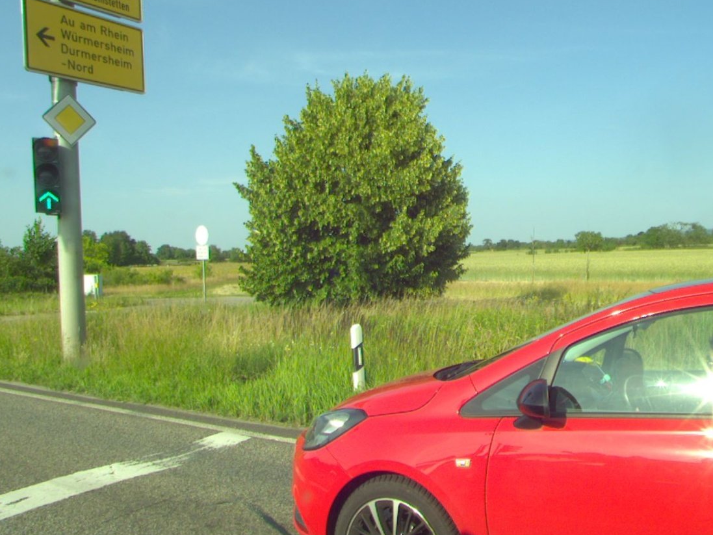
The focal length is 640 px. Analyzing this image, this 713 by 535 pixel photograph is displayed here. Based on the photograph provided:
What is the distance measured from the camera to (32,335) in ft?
36.6

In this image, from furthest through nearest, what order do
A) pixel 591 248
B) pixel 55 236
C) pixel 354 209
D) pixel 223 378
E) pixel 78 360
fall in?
pixel 591 248
pixel 55 236
pixel 354 209
pixel 78 360
pixel 223 378

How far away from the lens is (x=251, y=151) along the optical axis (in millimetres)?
18626

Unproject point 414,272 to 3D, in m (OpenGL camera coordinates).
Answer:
(1.63, -0.14, -17.79)

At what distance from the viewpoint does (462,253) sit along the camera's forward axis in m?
19.1

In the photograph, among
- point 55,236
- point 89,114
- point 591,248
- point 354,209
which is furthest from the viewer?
point 591,248

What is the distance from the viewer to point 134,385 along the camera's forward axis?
8.28m

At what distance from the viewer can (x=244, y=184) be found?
1893 cm

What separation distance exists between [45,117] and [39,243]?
23.5 m

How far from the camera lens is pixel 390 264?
682 inches

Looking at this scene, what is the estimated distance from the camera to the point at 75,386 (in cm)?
867

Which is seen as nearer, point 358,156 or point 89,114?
point 89,114

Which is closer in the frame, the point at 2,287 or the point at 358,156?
the point at 358,156

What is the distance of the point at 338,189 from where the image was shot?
17733 mm

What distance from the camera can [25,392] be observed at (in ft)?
28.0

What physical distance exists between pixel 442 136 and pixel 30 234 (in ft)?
73.4

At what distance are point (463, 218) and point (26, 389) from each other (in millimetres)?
13891

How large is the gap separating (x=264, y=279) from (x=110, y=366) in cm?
933

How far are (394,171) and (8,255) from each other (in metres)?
21.7

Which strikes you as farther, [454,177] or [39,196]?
[454,177]

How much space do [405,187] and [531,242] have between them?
654 inches

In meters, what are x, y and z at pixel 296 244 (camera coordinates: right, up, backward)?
(-1.63, 0.62, -17.60)

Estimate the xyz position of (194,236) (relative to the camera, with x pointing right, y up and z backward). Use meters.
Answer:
(-5.15, 0.96, -20.91)
